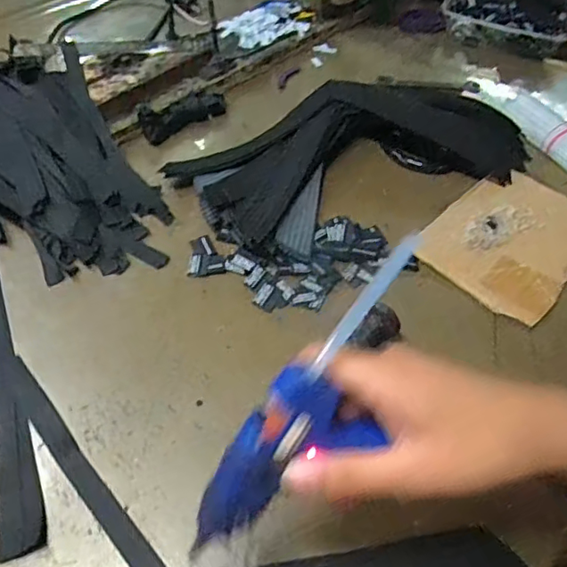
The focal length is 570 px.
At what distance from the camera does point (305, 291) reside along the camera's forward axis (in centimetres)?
48.3

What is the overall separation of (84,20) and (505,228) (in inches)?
24.24

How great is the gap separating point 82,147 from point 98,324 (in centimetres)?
20.0

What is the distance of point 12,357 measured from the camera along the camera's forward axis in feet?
1.43

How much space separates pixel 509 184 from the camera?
0.57 metres

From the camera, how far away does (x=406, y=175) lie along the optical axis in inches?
23.26

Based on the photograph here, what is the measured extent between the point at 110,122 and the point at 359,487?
0.48 meters

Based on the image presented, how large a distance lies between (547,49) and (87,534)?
760 mm

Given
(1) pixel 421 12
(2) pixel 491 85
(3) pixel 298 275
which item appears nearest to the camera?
(3) pixel 298 275

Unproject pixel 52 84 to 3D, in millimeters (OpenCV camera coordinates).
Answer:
(-241, -207, 591)

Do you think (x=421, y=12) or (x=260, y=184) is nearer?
(x=260, y=184)

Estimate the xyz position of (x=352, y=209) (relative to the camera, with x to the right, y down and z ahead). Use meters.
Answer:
(0.067, -0.071, 0.549)

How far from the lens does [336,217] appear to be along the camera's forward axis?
539 mm

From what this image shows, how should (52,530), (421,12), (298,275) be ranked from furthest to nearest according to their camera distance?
(421,12), (298,275), (52,530)

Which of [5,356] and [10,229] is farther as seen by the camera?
[10,229]

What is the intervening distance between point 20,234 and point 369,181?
0.34 metres

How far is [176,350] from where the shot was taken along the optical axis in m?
0.45

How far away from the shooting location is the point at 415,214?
54.5cm

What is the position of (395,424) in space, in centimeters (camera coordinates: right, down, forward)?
(5.1, 6.5, 26.0)

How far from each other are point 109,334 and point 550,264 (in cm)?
38.5

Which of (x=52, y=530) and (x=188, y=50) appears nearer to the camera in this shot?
(x=52, y=530)

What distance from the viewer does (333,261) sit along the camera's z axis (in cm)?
50.0

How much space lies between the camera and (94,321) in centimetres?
46.4
